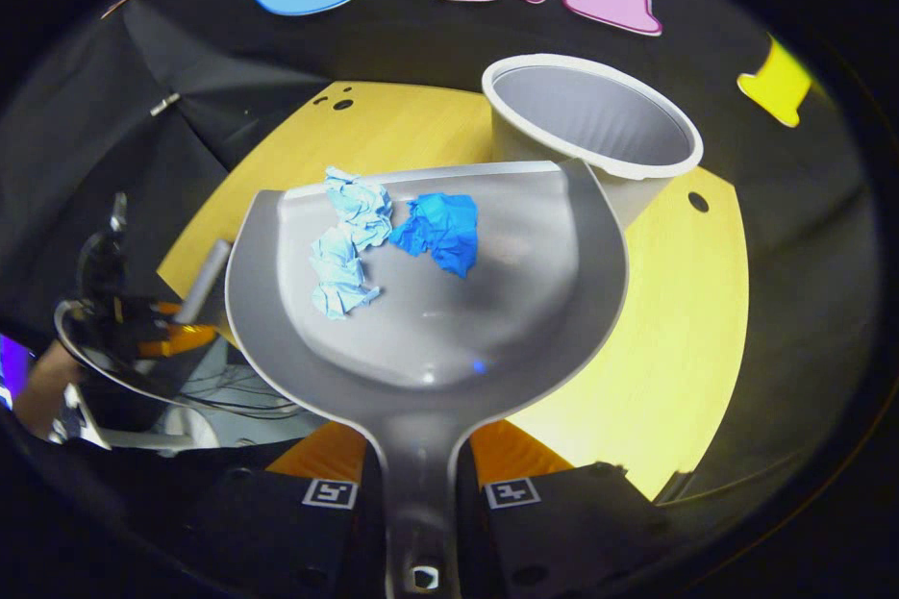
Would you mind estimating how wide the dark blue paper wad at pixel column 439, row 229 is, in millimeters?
Best guess: 43 mm.
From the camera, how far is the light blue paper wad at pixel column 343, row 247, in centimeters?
The light blue paper wad at pixel column 343, row 247 sits about 16.6 cm away.
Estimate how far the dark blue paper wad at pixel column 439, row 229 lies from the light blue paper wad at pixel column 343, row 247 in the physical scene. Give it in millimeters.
I get 54 mm.
